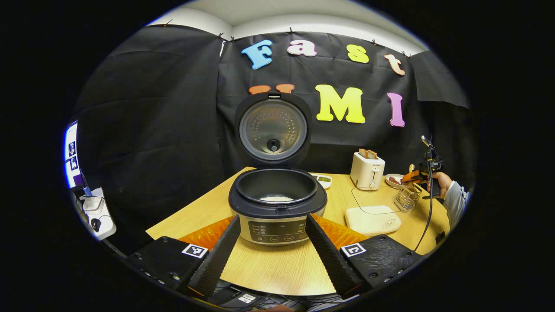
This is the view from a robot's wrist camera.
| Distance (pixel (291,76), pixel (204,240)) (cm) | 103 |
| farther from camera (pixel (204,240) vs pixel (319,62)) | pixel (319,62) |
| distance camera to pixel (341,220) (cm) | 35 |
| pixel (367,127) depth value (cm) | 77 |
| estimated depth of pixel (223,61) (cm) | 81 |
| pixel (223,61) → pixel (367,127) length (cm) | 126 |
| pixel (291,76) range from camera (cm) | 81 |
| pixel (192,235) depth value (cm) | 8 |
